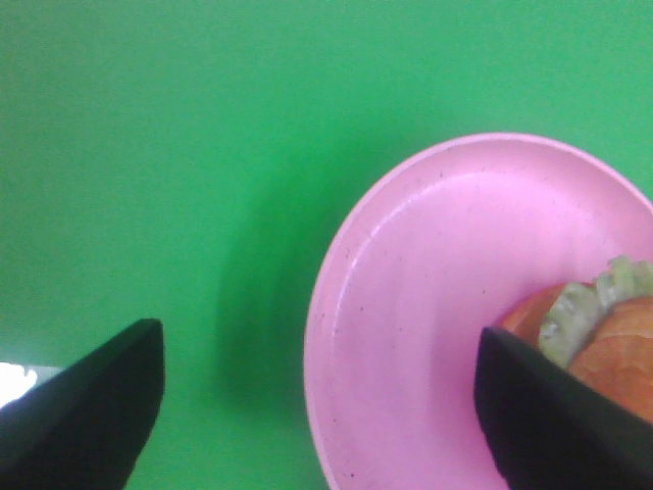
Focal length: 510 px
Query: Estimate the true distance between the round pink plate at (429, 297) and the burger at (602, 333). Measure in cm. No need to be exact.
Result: Somewhere around 7 centimeters.
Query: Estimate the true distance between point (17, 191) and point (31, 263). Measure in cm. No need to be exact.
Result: Somewhere around 3 centimeters.
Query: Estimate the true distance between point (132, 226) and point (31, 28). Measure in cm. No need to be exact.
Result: Somewhere around 10 centimeters.
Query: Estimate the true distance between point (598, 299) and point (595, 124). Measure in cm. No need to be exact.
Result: Somewhere around 13 centimeters.
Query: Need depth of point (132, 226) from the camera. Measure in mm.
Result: Depth: 225 millimeters.
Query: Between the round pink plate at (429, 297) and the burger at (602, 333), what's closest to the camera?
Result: It looks like the burger is nearer.
